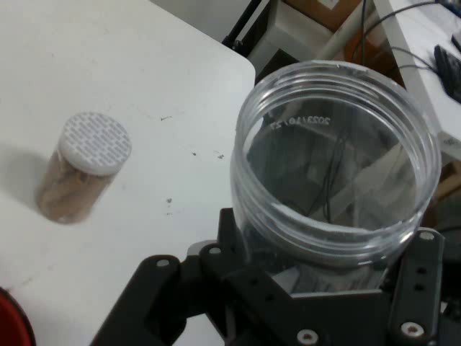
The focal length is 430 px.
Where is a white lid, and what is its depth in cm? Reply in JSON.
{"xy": [95, 143], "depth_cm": 40.5}
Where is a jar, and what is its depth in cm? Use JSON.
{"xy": [336, 113], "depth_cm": 18.5}
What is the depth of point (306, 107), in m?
0.185
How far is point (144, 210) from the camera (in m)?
0.537
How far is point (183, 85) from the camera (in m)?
0.710
